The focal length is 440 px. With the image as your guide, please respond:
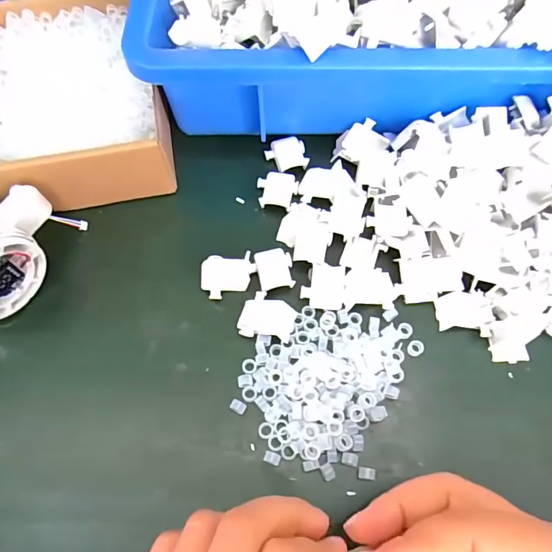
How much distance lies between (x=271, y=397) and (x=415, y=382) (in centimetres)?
8.8

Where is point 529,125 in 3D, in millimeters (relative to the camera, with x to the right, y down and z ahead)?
(165, -98, 286)

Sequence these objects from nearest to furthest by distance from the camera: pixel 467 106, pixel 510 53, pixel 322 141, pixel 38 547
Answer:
pixel 38 547 < pixel 510 53 < pixel 467 106 < pixel 322 141

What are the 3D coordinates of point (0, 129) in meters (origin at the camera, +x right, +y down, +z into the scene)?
(-0.192, -0.102, 0.307)

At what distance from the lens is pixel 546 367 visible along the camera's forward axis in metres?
0.27

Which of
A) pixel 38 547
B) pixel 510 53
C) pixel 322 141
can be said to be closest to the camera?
pixel 38 547

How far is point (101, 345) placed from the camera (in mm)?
281

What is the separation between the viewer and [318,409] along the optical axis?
246 mm

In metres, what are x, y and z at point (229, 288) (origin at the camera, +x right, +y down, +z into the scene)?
(-0.030, 0.008, 0.288)

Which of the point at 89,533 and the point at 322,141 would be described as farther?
the point at 322,141

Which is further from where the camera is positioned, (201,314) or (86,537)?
(201,314)

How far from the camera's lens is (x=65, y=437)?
0.836 feet

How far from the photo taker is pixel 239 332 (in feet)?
0.89

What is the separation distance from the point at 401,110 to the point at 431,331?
15.7cm

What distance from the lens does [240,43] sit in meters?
0.29

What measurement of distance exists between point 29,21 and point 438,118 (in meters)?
0.32

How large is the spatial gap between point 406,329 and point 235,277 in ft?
0.37

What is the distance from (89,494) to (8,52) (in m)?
0.32

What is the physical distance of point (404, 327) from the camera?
0.903 feet

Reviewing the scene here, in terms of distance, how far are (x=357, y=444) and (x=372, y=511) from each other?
0.05 metres

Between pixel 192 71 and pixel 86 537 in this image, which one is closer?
pixel 86 537

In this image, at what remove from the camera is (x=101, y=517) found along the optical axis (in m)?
0.23

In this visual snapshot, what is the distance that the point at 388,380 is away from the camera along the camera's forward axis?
25.9cm
